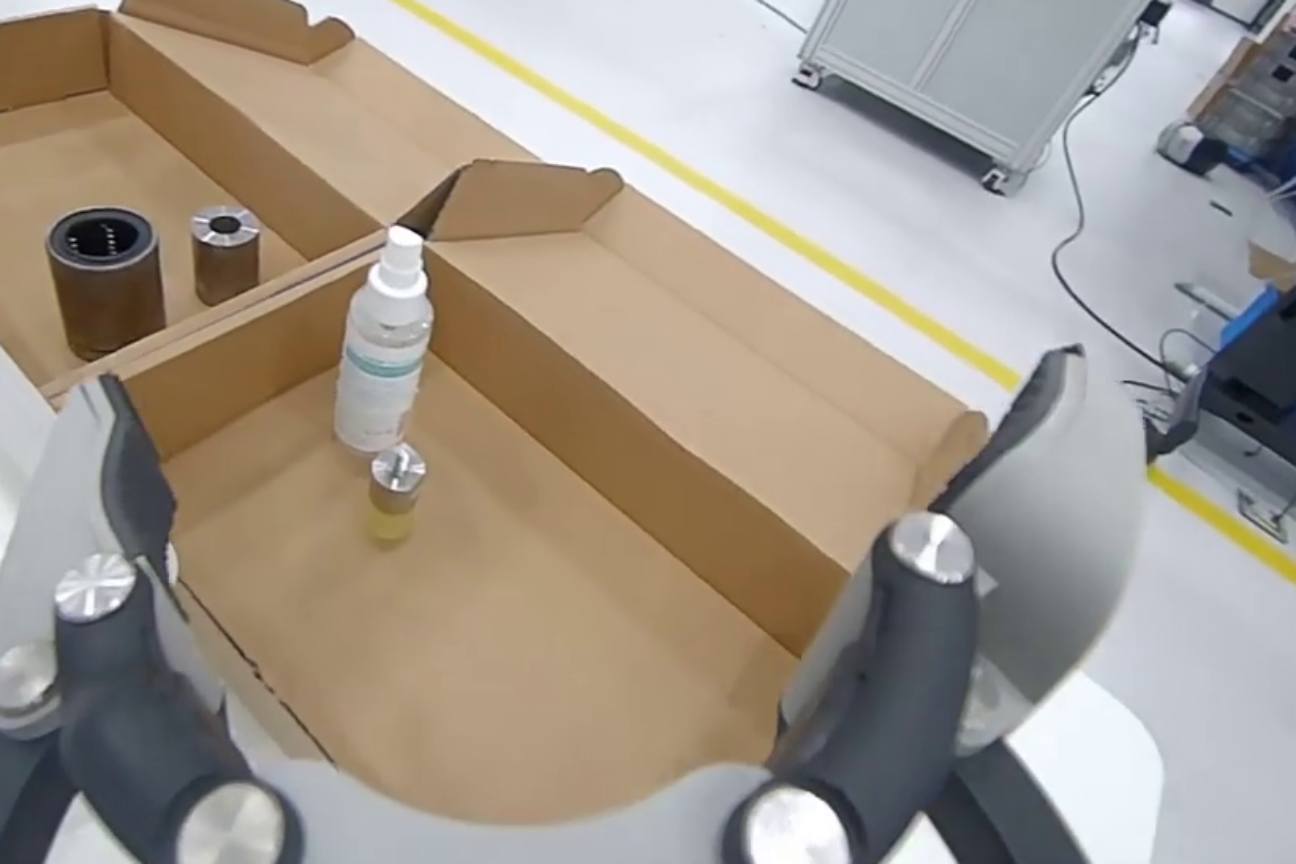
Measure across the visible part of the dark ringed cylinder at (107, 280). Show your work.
Actual span ~ 5.0 cm
Opposite edges: (56, 292), (159, 269)
Span in pixels = sqrt((159 - 56)**2 + (292 - 269)**2) = 106 px
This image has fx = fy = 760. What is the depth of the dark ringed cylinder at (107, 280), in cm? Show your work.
Depth = focal length * actual span / span in pixels = 760 * 5.0 / 106 = 35.8 cm
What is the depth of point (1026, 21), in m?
2.571
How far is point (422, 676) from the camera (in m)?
0.342
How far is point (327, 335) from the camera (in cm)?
43.6
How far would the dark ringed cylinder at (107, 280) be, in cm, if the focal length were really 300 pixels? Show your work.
Depth = focal length * actual span / span in pixels = 300 * 5.0 / 106 = 14.2 cm
